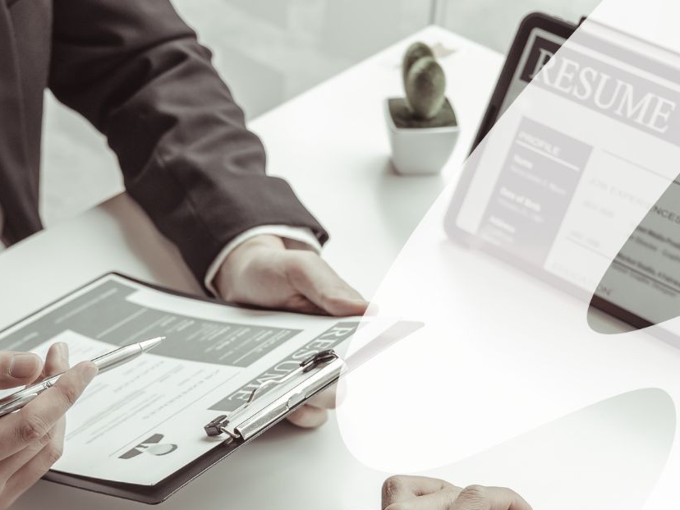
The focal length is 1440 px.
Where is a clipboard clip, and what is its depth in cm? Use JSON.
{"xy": [281, 402], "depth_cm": 87.7}
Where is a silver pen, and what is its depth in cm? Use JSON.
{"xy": [49, 383], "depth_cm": 86.3}
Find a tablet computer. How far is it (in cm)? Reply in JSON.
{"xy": [675, 227], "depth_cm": 99.6}
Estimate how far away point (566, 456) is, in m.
0.94
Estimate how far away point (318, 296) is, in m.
1.02
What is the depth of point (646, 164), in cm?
99.8
